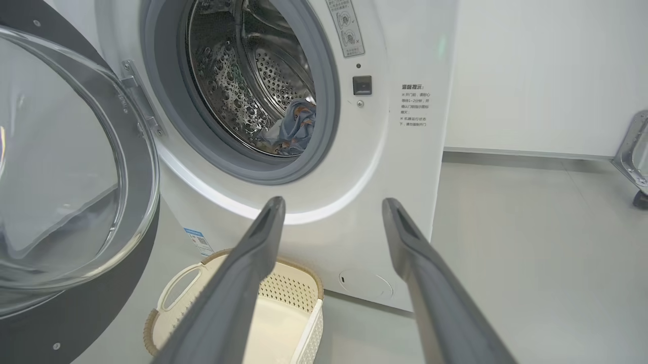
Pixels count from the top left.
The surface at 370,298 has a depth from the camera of 19 inches.
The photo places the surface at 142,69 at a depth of 14 inches.
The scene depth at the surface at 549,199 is 27 inches.
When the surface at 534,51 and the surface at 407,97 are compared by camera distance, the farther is the surface at 534,51.
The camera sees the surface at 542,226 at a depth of 25 inches.
